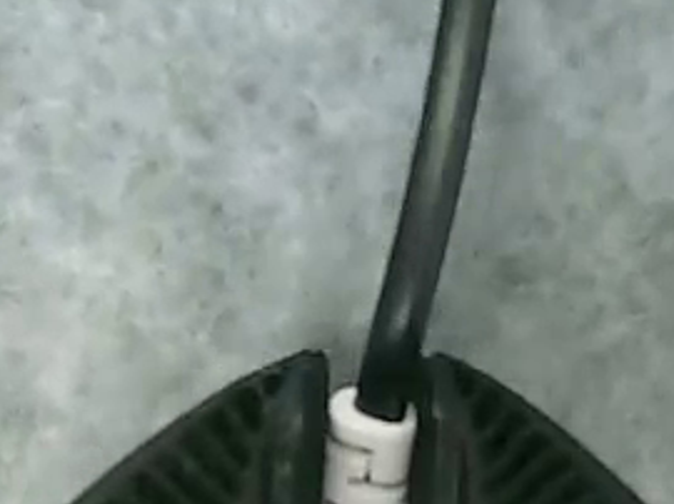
1. I want to know how far the point at x=315, y=343 is from the camera. In cm, please.
12.9
2. Tell me how far it is between the point at x=185, y=460 and the point at x=91, y=143. In cm, please.
3.6
3. If I'm looking through this camera, how far away is the point at x=146, y=328 (cm)?
12.8
4. How far is the point at x=433, y=348 away from the point at x=315, y=343 (cm)?
1.3
